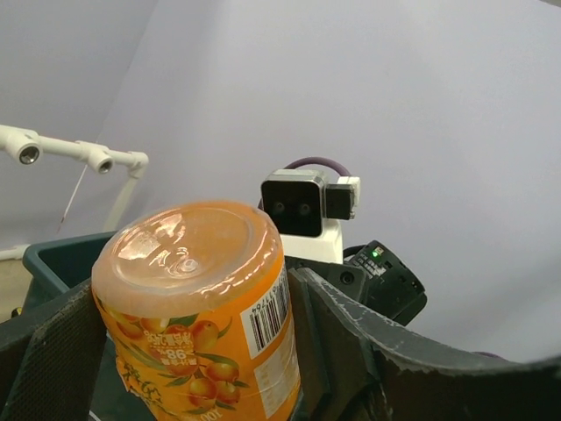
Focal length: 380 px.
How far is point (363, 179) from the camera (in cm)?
70.5
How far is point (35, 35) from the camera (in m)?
0.673
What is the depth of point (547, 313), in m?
0.607
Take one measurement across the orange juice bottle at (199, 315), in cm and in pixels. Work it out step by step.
Physical size ≈ 5.7 cm
Opposite edges: (107, 327), (289, 305)
Apparent size = √((289 − 107)² + (327 − 305)²) = 183 px
